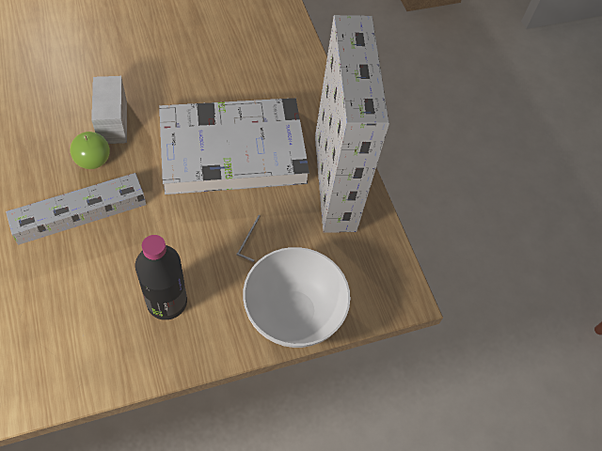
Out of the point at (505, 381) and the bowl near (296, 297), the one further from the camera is the point at (505, 381).
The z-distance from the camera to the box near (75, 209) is 104.5 cm.
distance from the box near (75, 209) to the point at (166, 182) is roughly 14.7 cm
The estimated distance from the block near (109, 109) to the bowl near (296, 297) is 44.4 cm.
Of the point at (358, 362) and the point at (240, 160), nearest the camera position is the point at (240, 160).
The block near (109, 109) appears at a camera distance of 111.1 cm.
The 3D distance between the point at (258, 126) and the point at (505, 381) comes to 107.1 cm.
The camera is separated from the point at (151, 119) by 118.9 cm.
